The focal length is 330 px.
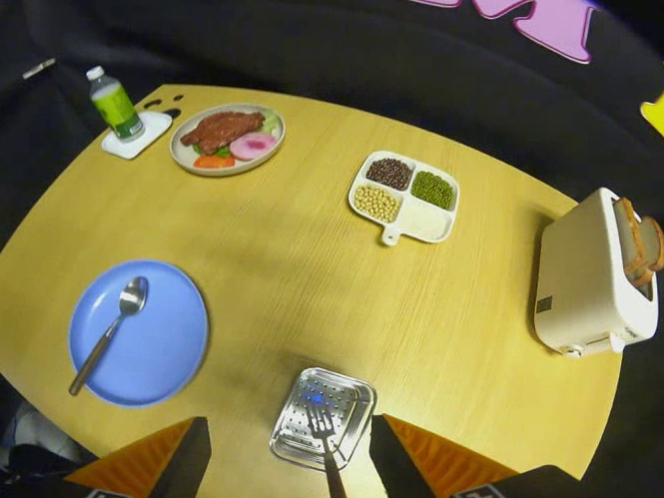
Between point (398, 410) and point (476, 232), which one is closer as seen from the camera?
point (398, 410)

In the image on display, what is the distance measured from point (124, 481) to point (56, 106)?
40.74 inches

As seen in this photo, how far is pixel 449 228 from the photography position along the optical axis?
0.438 meters

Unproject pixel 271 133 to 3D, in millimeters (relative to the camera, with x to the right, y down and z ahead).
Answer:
(-98, -235, 532)

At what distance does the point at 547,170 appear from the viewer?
552mm

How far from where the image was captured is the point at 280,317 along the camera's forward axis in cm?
37.2

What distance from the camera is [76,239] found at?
41.3cm

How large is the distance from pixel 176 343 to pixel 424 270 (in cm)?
33.0

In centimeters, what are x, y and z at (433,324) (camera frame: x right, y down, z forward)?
(12.7, 10.2, 37.9)

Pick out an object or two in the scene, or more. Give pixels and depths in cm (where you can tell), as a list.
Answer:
- wire cutlery holder (297, 424)
- blue plate (165, 364): 32.3 cm
- table (305, 274): 40.5 cm
- white toaster (589, 276)
- green bottle (114, 104): 43.5 cm
- fork (331, 469)

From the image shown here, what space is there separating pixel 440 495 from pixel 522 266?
1.485ft

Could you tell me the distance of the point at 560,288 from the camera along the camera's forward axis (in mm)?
340

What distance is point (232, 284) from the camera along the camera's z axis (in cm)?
39.1

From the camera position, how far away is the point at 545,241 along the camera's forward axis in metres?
0.427

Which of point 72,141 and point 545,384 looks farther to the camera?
point 72,141

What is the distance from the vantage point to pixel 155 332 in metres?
0.344

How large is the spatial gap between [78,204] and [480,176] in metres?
0.711

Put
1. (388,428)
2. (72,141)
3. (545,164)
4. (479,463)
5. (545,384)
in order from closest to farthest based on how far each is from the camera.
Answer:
(479,463) < (388,428) < (545,384) < (545,164) < (72,141)
